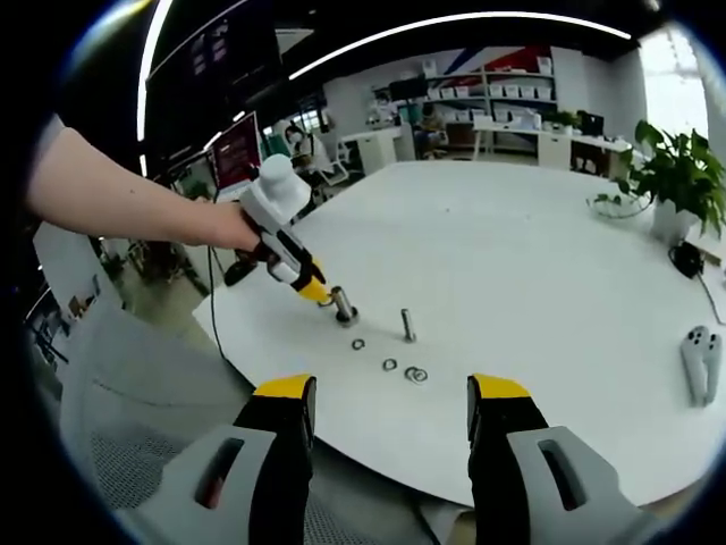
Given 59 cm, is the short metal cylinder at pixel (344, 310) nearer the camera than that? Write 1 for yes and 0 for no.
1
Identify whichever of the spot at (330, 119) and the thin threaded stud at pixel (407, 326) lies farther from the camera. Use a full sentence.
Of the spot at (330, 119) and the thin threaded stud at pixel (407, 326), the one with the larger depth is the spot at (330, 119).
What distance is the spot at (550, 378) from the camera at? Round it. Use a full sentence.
The picture puts the spot at (550, 378) at a depth of 22 cm.
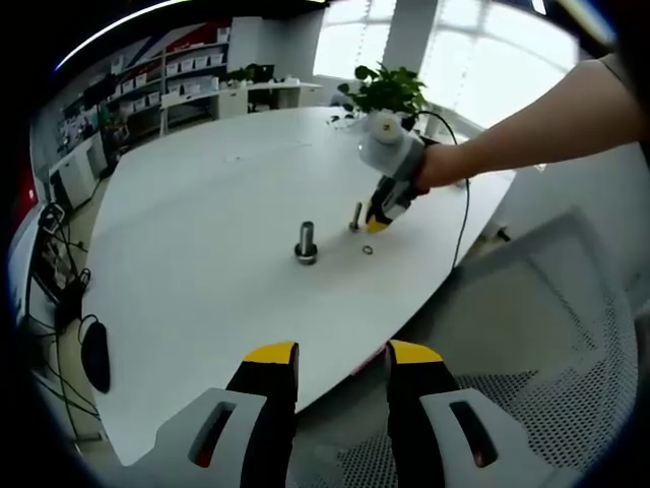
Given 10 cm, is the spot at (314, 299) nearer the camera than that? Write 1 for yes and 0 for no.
0
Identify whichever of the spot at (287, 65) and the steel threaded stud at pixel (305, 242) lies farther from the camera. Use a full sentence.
Of the spot at (287, 65) and the steel threaded stud at pixel (305, 242), the one with the larger depth is the spot at (287, 65).
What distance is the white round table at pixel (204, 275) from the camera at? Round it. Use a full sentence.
The picture puts the white round table at pixel (204, 275) at a depth of 28 cm.
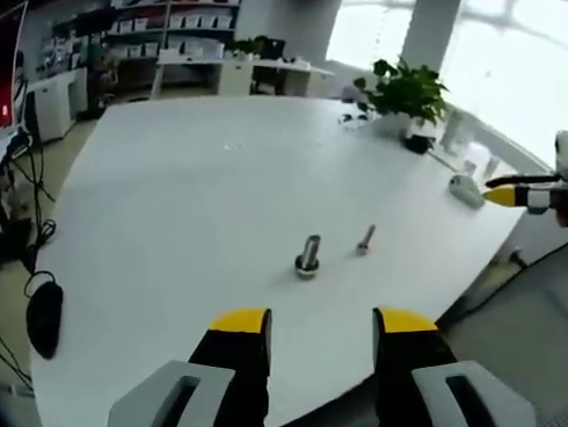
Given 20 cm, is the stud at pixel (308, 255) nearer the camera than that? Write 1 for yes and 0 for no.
0
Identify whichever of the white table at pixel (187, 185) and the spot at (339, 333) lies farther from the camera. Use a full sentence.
Of the white table at pixel (187, 185) and the spot at (339, 333), the one with the larger depth is the white table at pixel (187, 185).
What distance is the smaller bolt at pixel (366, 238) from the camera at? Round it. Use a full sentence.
The picture puts the smaller bolt at pixel (366, 238) at a depth of 38 cm.
